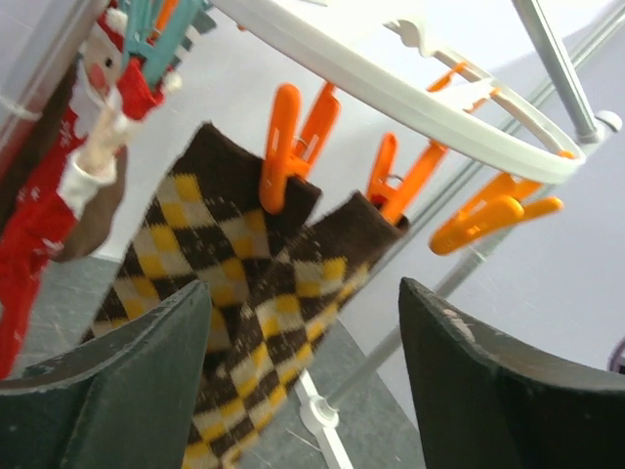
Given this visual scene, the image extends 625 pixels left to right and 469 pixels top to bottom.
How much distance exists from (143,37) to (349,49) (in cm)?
10.7

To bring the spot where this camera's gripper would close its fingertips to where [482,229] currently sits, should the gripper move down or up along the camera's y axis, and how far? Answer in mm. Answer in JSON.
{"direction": "up", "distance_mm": 22}

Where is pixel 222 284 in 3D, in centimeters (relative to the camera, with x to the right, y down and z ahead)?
(-4.8, 2.7, 22.2)

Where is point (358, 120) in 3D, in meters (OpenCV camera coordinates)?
(0.081, -0.200, 0.743)

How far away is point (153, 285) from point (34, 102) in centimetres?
12.9

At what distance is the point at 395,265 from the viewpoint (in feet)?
3.444

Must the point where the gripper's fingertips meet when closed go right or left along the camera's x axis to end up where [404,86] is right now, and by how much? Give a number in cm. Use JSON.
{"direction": "right", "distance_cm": 4.3}

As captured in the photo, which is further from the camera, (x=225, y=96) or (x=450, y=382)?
(x=225, y=96)

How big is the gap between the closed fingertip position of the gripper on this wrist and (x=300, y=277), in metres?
0.064

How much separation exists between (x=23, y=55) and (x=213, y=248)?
0.155 metres

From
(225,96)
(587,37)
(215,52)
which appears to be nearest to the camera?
(215,52)

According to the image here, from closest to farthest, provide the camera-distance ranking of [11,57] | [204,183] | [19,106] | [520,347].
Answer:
[520,347] → [204,183] → [19,106] → [11,57]

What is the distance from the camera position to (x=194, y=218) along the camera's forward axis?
215 mm

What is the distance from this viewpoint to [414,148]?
860 mm

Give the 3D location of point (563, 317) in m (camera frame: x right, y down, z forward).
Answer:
(0.488, 0.160, 0.818)

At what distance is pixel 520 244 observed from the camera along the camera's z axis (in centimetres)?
89.8

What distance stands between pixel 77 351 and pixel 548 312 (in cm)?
91.9

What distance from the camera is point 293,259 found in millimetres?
210

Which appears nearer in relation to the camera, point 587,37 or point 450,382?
point 450,382

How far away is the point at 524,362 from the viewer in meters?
0.077

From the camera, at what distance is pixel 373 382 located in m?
0.919

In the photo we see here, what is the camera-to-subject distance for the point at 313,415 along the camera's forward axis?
630 millimetres

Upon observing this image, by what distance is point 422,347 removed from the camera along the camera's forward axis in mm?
115

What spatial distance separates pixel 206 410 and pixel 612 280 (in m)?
0.835

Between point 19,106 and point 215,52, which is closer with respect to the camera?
point 19,106

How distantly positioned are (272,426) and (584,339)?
606 millimetres

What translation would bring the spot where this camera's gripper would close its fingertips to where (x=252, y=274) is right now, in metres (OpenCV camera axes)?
(-0.028, 0.001, 0.070)
